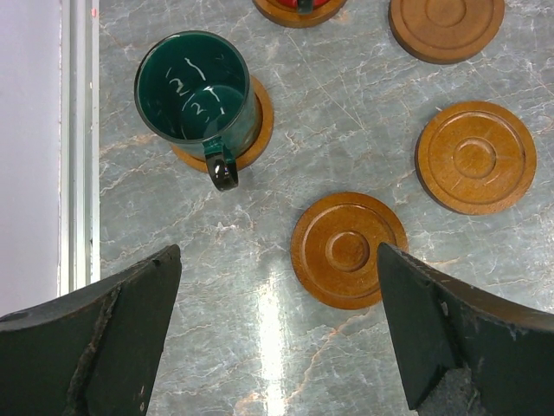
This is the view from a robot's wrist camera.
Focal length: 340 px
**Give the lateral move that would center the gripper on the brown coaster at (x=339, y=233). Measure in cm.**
5.7 right

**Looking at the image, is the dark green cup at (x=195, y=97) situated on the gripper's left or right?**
left

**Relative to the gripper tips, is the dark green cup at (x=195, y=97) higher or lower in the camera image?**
higher

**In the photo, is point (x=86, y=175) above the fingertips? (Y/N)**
Y

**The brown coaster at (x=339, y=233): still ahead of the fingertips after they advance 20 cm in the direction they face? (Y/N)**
N

